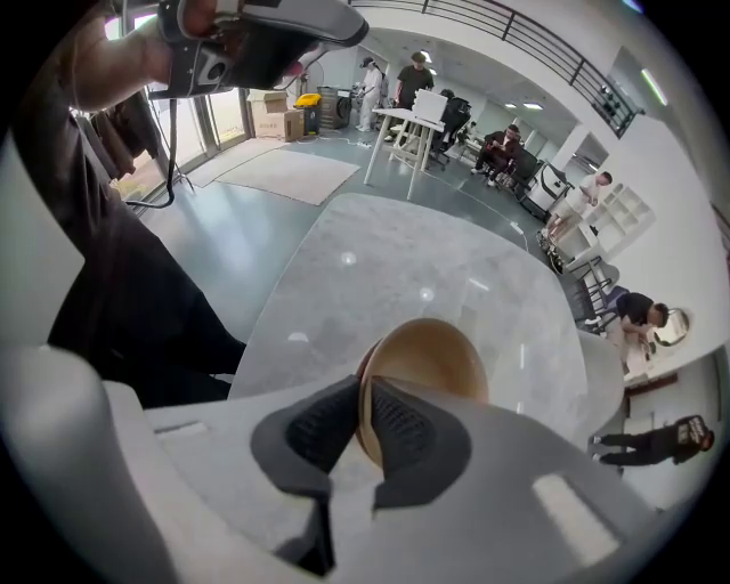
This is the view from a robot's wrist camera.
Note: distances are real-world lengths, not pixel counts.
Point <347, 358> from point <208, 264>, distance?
1.408 m
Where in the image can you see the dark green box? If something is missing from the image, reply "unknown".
unknown
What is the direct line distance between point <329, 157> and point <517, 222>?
3.007 m
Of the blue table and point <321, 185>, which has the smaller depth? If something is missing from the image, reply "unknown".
unknown
